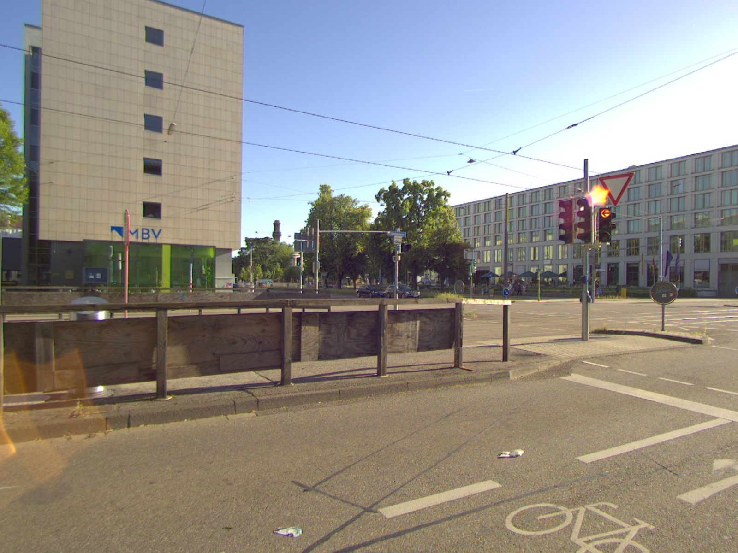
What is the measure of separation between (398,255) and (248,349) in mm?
65867

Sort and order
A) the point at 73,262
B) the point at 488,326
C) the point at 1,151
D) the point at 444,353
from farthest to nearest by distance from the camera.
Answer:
the point at 73,262 > the point at 1,151 > the point at 488,326 > the point at 444,353

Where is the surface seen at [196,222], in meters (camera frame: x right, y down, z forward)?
(-14.16, -4.29, 37.78)

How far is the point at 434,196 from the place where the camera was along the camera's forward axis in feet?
219

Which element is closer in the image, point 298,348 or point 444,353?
point 298,348

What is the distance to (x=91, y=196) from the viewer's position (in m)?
34.2

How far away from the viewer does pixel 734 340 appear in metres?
11.3

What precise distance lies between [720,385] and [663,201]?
8677cm

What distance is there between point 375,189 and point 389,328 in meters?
61.5

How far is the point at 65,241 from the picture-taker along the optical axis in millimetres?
33714

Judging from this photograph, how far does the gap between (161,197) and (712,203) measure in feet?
263

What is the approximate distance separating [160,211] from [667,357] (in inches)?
1426

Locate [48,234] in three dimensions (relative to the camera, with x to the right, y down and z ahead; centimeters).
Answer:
(-2283, -286, 3297)

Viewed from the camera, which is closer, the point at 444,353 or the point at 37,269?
the point at 444,353

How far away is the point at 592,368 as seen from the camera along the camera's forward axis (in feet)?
25.0

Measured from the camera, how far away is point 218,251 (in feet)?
128

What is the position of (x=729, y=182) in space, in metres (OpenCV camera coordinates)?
(56.44, -14.08, 69.92)

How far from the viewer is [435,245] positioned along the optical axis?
59.3 metres

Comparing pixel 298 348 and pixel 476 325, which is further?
pixel 476 325

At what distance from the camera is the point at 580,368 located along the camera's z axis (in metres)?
7.63

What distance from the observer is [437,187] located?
224 ft

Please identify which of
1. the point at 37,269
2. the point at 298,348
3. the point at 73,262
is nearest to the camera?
the point at 298,348

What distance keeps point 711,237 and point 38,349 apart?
89.4 meters
